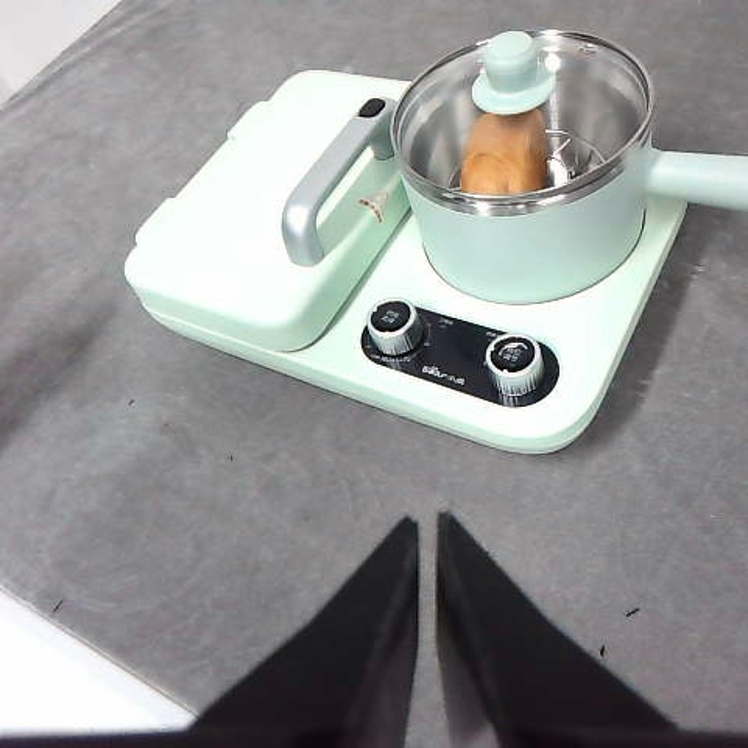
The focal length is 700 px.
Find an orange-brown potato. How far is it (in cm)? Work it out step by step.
Pixel: (507, 151)
Endpoints: (465, 151), (547, 151)
Apparent size = 547 - 465 = 82 px
True size: about 5.1 cm
Depth = focal length * true size / apparent size = 700 * 5.1 / 82 = 43.5 cm
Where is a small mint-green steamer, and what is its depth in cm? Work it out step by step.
Pixel: (541, 245)
Endpoints: (544, 31), (629, 254)
Apparent size = sqrt((629 - 544)^2 + (254 - 31)^2) = 239 px
True size: about 15.1 cm
Depth = focal length * true size / apparent size = 700 * 15.1 / 239 = 44.2 cm
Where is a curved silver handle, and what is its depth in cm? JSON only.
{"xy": [368, 128], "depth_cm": 47.9}
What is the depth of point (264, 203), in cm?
51.7
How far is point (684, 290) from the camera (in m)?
0.503
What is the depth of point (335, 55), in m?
0.783
